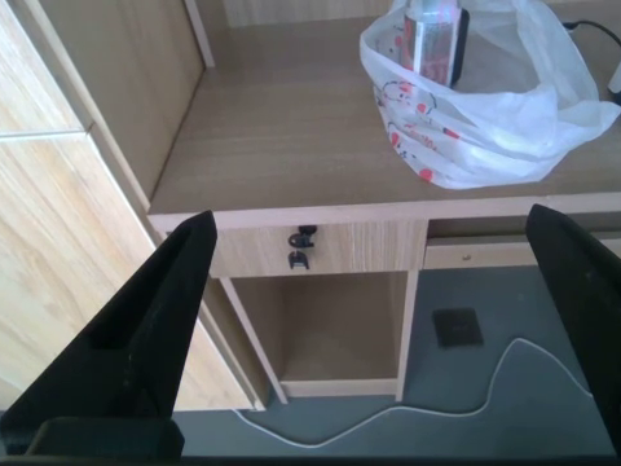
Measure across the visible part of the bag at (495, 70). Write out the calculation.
True size: about 23.2 cm
Opposite edges: (391, 142), (562, 25)
Size in pixels = sqrt((562 - 391)^2 + (142 - 25)^2) = 207 px
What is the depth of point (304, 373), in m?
0.895
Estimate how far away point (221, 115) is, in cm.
55.2
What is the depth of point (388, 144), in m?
0.501
